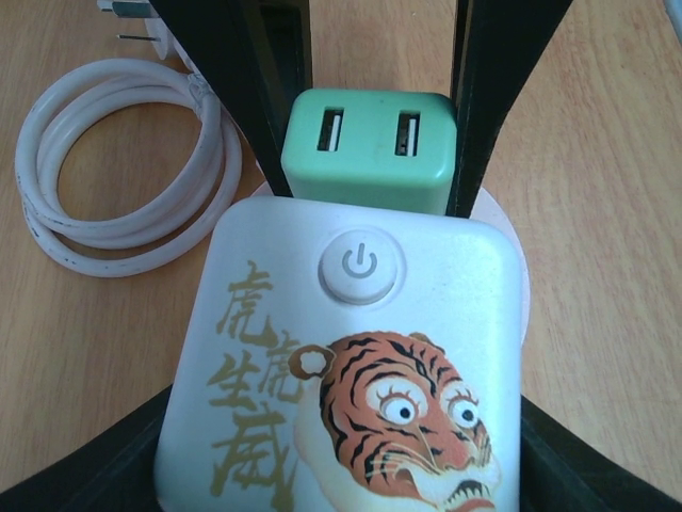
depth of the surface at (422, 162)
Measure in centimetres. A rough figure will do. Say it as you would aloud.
Nine centimetres.

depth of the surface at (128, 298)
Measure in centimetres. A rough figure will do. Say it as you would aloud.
Seventeen centimetres.

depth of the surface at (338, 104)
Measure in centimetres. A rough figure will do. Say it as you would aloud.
Ten centimetres.

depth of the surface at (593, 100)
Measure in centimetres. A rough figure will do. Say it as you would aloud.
Eighteen centimetres.

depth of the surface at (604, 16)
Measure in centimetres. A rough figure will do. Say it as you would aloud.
Nineteen centimetres.

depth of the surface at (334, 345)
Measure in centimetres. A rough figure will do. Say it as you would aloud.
Seven centimetres.

